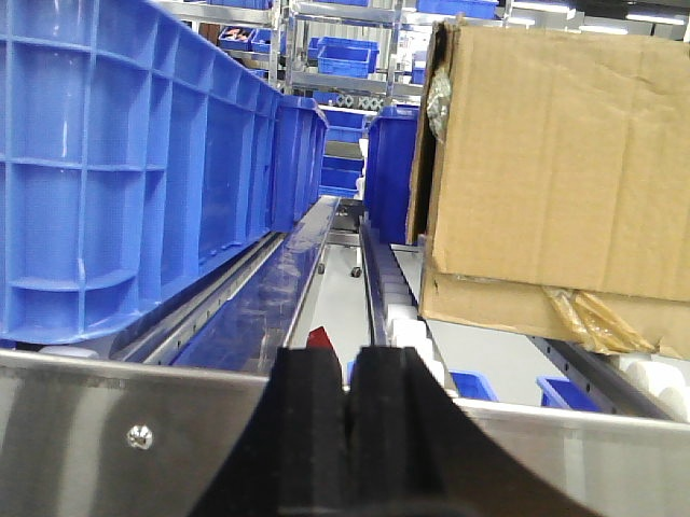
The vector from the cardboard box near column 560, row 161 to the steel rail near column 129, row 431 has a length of 28 centimetres.
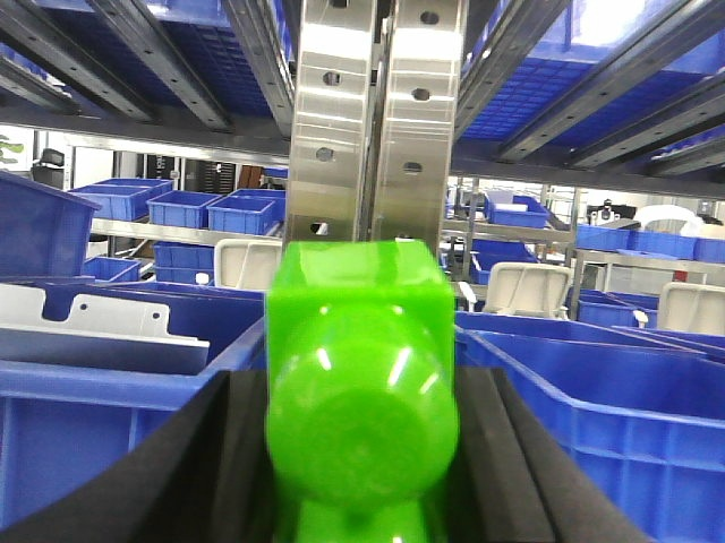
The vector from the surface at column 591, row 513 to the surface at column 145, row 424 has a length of 26 centimetres.
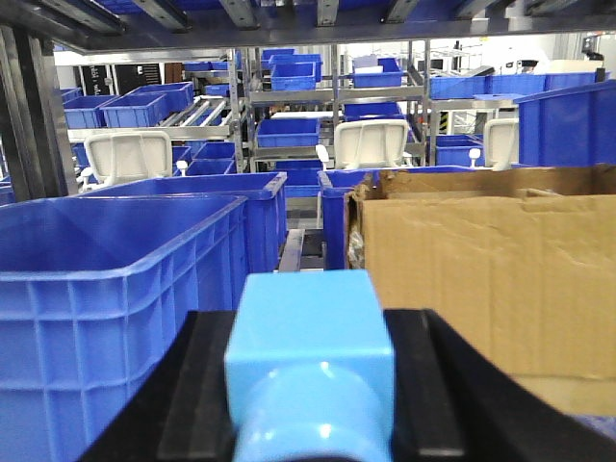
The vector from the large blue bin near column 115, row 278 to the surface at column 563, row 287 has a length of 35 centimetres.
